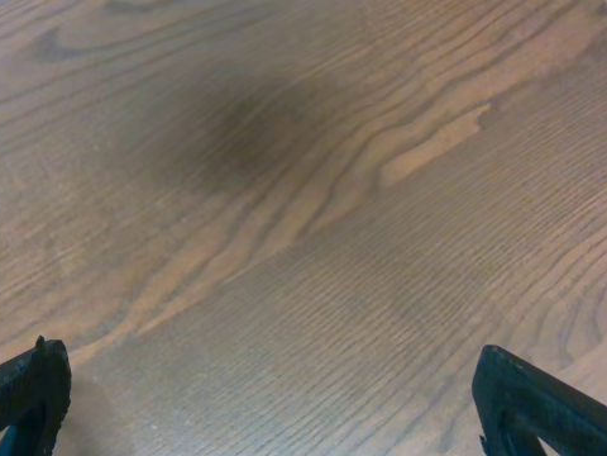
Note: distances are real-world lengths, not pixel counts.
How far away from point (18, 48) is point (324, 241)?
1.087 ft

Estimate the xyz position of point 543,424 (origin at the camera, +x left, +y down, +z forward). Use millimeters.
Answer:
(-42, 35, 76)

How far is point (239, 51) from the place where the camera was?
1.207ft

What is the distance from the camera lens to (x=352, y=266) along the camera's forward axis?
0.323 metres

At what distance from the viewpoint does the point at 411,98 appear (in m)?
0.365

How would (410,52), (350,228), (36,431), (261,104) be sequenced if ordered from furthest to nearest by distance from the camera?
(410,52)
(261,104)
(350,228)
(36,431)

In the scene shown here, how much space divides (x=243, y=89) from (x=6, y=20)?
23.8cm

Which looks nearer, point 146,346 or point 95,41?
point 146,346

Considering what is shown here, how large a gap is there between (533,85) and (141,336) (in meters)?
0.392

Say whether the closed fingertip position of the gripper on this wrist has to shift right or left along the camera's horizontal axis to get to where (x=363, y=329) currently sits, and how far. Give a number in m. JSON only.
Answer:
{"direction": "right", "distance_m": 0.052}

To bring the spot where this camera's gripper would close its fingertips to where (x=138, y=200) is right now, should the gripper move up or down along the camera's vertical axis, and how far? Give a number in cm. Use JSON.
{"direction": "up", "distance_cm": 5.7}

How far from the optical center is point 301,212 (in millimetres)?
332

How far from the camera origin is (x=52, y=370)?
85 millimetres

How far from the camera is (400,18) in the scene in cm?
38.7

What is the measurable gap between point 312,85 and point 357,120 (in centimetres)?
5.1

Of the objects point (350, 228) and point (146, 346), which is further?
point (350, 228)

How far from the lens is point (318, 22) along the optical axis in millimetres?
381

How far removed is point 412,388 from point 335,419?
6.0 centimetres

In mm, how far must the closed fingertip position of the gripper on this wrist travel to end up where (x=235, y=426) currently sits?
225

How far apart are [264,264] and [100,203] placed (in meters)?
0.144

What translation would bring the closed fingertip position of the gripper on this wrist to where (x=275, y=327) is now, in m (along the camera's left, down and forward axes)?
(0.014, 0.040, 0.213)

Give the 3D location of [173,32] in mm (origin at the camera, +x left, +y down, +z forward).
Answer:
(120, -181, 369)

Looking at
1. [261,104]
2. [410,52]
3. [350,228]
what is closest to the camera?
[350,228]

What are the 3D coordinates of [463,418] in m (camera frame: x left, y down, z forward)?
(-0.113, 0.135, 0.300)

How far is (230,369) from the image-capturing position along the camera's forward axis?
0.978 feet

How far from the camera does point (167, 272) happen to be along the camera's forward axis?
313 millimetres
